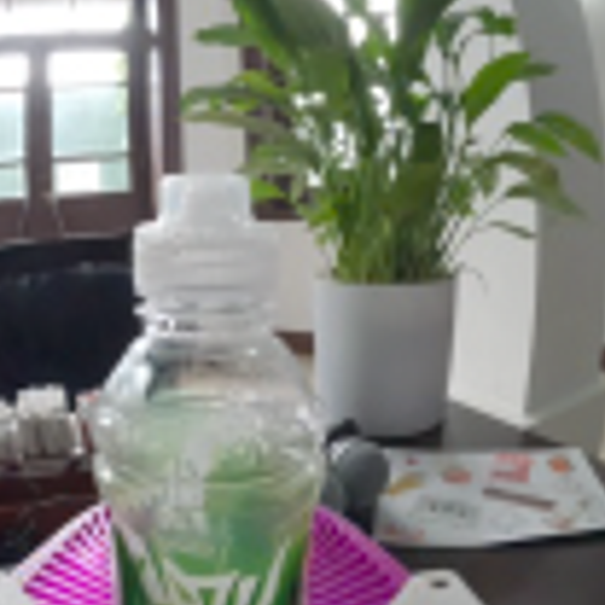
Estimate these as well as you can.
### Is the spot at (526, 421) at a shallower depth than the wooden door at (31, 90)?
yes

